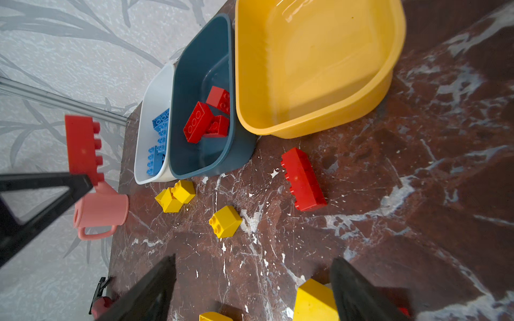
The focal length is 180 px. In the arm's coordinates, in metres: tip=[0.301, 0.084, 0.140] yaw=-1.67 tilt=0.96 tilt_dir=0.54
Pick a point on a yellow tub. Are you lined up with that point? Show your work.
Yellow tub: at (318, 51)
Spot straight below the gripper: (332, 239)
Gap right in the image ≈ 0.008 m (measured in the arm's xy plane; from this camera angle, the point appears left of the landing spot)
Gap up in the image ≈ 0.216 m
Image right, in the arm's axes = (cos(yaw), sin(yaw)) = (cos(-1.67), sin(-1.67)) = (-0.099, -0.995)
Image up, in the arm's axes = (-sin(yaw), cos(yaw)) = (0.995, -0.099)
Move = gap right * image right + gap up * image up = 0.008 * (-0.099, -0.995) + 0.216 * (0.995, -0.099) = (0.214, -0.029) m
Goal = tip + move = (0.301, 0.084) + (0.214, -0.029) = (0.515, 0.055) m
Length of the move = sqrt(0.214^2 + (-0.029)^2) = 0.216 m
Lined up (within 0.02 m)? 0.216 >= 0.02, so no
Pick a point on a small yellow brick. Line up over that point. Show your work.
Small yellow brick: at (225, 221)
Spot straight below the gripper: (332, 239)
Gap right in the image ≈ -0.142 m
Gap up in the image ≈ 0.013 m
Image right, in the arm's axes = (cos(yaw), sin(yaw)) = (cos(-1.67), sin(-1.67)) = (-0.099, -0.995)
Image up, in the arm's axes = (-sin(yaw), cos(yaw)) = (0.995, -0.099)
Move = gap right * image right + gap up * image up = -0.142 * (-0.099, -0.995) + 0.013 * (0.995, -0.099) = (0.027, 0.140) m
Goal = tip + move = (0.301, 0.084) + (0.027, 0.140) = (0.328, 0.224) m
Length of the move = sqrt(0.027^2 + 0.140^2) = 0.143 m
Already lined up (within 0.02 m)? 0.143 >= 0.02, so no
